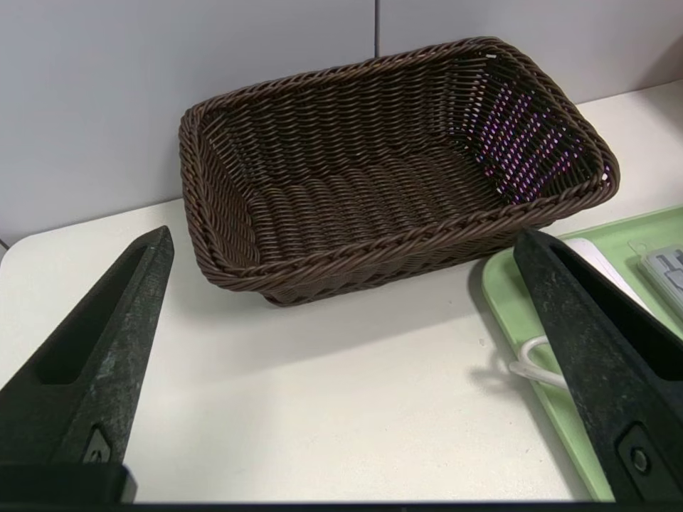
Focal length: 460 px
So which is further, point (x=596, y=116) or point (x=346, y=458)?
Point (x=596, y=116).
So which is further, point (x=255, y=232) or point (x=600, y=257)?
Point (x=255, y=232).
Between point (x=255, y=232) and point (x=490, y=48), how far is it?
26.2 cm.
